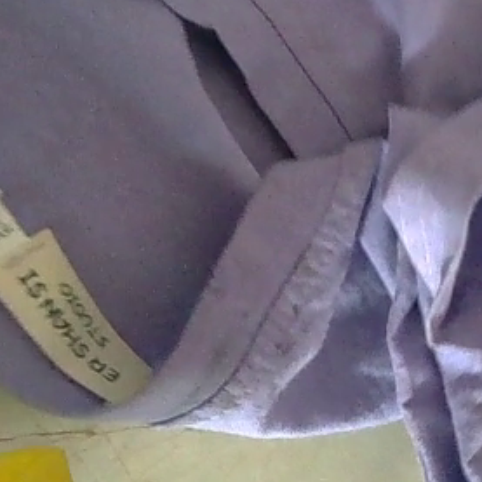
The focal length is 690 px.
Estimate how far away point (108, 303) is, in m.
0.147
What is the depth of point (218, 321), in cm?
14.5
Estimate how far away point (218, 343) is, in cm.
14.4
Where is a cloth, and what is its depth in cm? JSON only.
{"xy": [458, 122], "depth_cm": 15.3}
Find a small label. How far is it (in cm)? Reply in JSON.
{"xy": [37, 282], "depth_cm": 13.7}
